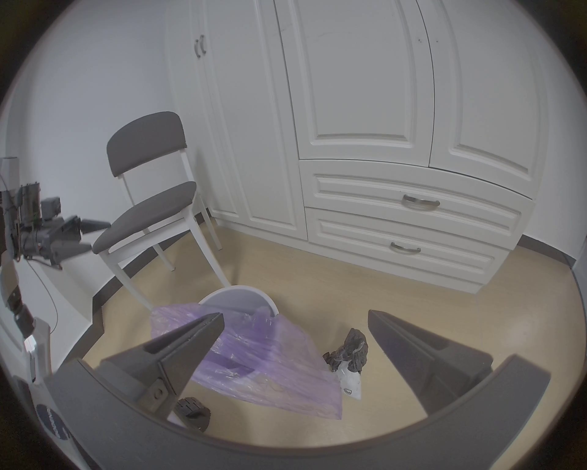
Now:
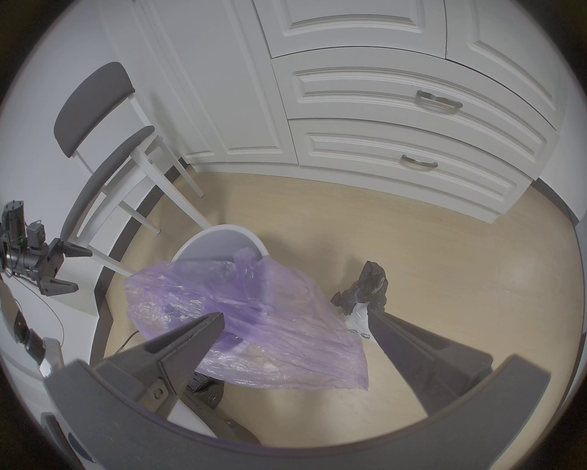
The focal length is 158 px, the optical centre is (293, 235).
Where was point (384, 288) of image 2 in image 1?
[364, 350]
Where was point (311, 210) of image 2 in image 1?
[314, 281]
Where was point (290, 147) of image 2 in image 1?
[303, 226]
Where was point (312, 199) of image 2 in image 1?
[316, 271]
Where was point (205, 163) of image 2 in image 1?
[228, 221]
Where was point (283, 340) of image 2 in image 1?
[283, 372]
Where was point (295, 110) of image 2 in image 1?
[311, 201]
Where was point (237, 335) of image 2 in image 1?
[250, 366]
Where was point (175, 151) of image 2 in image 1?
[204, 202]
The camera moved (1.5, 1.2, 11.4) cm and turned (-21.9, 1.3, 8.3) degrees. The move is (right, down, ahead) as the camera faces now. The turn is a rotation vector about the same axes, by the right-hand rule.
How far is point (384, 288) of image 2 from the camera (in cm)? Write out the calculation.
In image 1: (364, 350)
Lens distortion: too large to triangulate
Estimated depth ≈ 25.7 cm
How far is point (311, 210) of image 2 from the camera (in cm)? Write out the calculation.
In image 1: (314, 281)
Lens distortion: small
Corrected for the turn = (314, 281) rotated by (21.9, -1.3, -8.3) degrees = (312, 216)
Disparity in y = 216 - 210 = 6 px, too small to triangulate
Estimated depth ≈ 55.4 cm
